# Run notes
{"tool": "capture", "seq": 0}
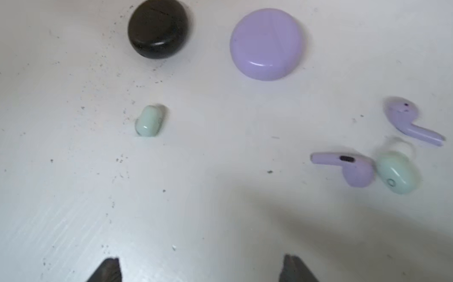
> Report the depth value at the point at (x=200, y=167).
19 centimeters
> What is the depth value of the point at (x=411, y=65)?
19 centimeters
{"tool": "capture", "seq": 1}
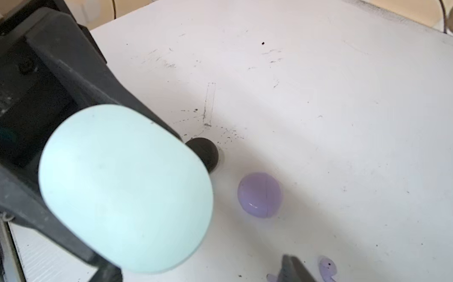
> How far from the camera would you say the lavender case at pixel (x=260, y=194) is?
33 centimeters
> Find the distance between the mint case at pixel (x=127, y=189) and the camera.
9 centimeters
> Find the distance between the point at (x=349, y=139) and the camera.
40 centimeters
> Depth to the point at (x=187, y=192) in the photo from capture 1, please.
10 centimeters
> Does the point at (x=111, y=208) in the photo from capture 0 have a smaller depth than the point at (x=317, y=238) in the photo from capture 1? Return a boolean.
true
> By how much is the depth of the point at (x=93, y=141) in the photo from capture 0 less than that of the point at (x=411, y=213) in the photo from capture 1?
13 centimeters
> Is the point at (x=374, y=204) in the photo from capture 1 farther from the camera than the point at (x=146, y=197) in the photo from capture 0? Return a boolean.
true
